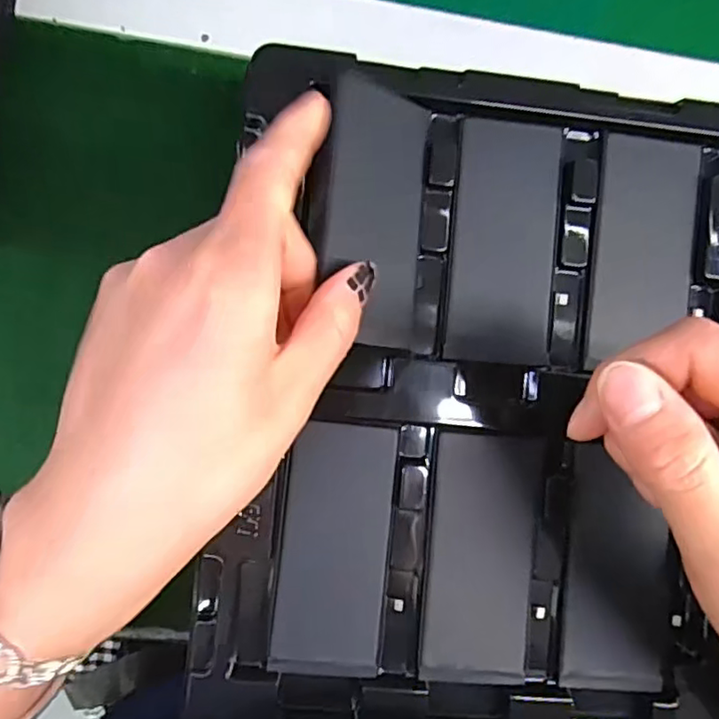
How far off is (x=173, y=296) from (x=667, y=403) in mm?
135

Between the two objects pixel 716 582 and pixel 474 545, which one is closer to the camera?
pixel 716 582

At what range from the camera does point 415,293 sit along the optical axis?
0.24m

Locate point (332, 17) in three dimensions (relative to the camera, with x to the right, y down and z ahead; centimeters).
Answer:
(-1.4, -17.5, 31.1)

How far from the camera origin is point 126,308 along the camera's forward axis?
0.575 feet

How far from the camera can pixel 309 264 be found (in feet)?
0.71

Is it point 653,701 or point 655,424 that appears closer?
point 655,424

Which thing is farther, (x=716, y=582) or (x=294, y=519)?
(x=294, y=519)

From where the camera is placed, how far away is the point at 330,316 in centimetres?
20.0

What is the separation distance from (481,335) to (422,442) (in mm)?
50

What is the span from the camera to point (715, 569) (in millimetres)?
158

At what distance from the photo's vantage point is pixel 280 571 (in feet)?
0.79

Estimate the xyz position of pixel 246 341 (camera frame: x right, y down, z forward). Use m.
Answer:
(-0.032, -0.005, 0.171)

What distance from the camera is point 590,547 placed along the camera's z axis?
24.8 cm

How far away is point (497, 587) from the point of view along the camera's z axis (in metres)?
0.25

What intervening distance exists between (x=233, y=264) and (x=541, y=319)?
0.14 metres

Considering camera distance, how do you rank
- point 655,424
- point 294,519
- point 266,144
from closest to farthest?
point 655,424 < point 266,144 < point 294,519

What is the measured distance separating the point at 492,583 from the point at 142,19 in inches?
12.30

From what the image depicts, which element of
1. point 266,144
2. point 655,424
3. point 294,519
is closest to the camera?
point 655,424

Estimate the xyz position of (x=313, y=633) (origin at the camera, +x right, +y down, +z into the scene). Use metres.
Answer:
(-0.018, 0.109, 0.243)

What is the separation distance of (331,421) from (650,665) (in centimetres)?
16.6

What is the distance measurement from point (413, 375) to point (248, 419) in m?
0.09

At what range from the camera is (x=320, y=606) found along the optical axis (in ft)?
0.80
